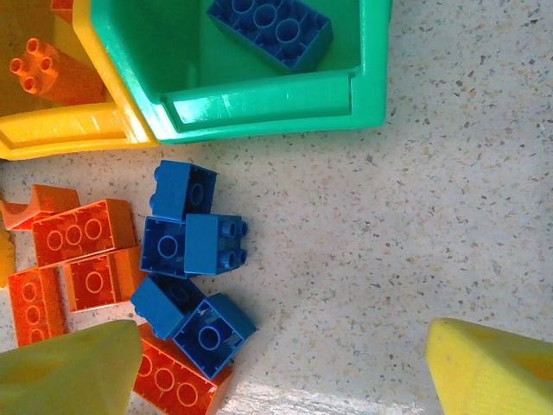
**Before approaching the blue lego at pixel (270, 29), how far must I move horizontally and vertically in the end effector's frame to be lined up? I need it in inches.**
Aligning the claw with the blue lego at pixel (270, 29) in the end effector's frame takes 0.2 in to the left and 3.1 in up.

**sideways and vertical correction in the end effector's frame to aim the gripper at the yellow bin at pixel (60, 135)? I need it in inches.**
To center the yellow bin at pixel (60, 135) on the tool axis, the gripper moves 5.1 in to the left and 1.0 in up.

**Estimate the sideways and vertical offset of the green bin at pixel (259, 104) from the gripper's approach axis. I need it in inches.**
To line the gripper up with the green bin at pixel (259, 104) in its own frame, it should move 0.4 in to the left and 1.8 in up.

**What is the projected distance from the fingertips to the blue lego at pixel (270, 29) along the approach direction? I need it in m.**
The blue lego at pixel (270, 29) is 0.135 m ahead.

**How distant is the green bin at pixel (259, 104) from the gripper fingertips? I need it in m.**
About 0.110 m from the green bin at pixel (259, 104).

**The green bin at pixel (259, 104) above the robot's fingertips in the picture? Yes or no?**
Yes.

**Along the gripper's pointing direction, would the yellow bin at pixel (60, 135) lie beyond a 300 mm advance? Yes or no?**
No.

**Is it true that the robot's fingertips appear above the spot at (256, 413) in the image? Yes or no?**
Yes.

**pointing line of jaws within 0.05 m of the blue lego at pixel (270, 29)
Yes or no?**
No.

